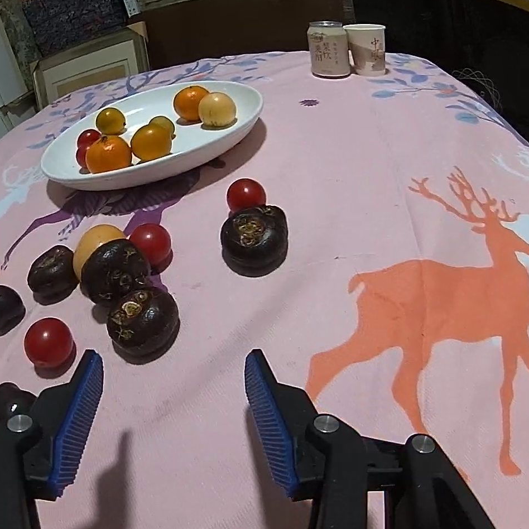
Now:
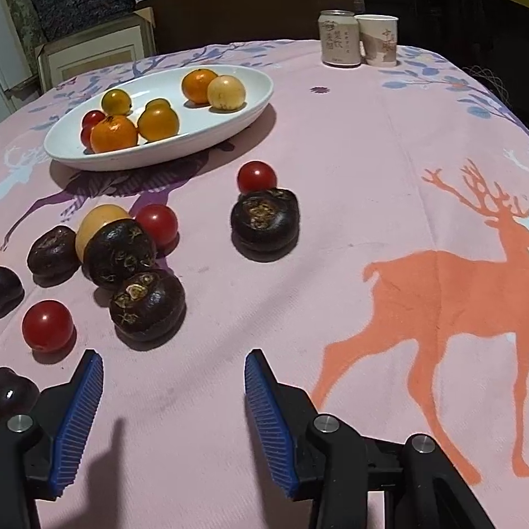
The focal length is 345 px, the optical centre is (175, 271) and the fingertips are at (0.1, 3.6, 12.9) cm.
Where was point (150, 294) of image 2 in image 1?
[145, 310]
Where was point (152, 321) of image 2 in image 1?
[147, 336]
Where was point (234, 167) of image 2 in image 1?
[225, 184]
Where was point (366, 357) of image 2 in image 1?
[352, 366]
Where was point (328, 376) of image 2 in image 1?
[315, 385]
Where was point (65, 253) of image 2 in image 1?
[63, 272]
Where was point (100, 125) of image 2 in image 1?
[94, 145]
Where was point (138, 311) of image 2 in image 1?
[134, 327]
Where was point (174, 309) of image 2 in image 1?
[168, 325]
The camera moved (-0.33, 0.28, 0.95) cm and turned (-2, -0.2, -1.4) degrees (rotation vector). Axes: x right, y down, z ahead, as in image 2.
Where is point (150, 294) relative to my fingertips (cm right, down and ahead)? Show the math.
Match in image 1: (145, 310)
Lens distortion: small
Without the rotation = (145, 310) rotated by (2, 0.2, 1.4) degrees = (146, 297)
Disparity in x = 146 - 150 = -4 px, too small to triangulate
Depth ≈ 17.3 cm
Right of the camera = (x - centre x) * depth / focal length = (150 - 175) * 17.3 / 345 = -1.3 cm
Down from the camera = (y - centre y) * depth / focal length = (294 - 271) * 17.3 / 345 = 1.2 cm
Offset = (right, down, depth) - fingertips = (-1.3, 1.2, 17.3) - (0.1, 3.6, 12.9) = (-1.4, -2.4, 4.4) cm
Between the fingers? no
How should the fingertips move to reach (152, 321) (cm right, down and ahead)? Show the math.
Match in image 1: (147, 336)
Lens distortion: small
Without the rotation = (147, 336) rotated by (2, 0.2, 1.4) degrees = (147, 323)
Disparity in x = 147 - 152 = -5 px, too small to triangulate
Depth ≈ 16.8 cm
Right of the camera = (x - centre x) * depth / focal length = (152 - 175) * 16.8 / 345 = -1.1 cm
Down from the camera = (y - centre y) * depth / focal length = (321 - 271) * 16.8 / 345 = 2.4 cm
Offset = (right, down, depth) - fingertips = (-1.1, 2.4, 16.8) - (0.1, 3.6, 12.9) = (-1.2, -1.2, 3.9) cm
Between the fingers? no
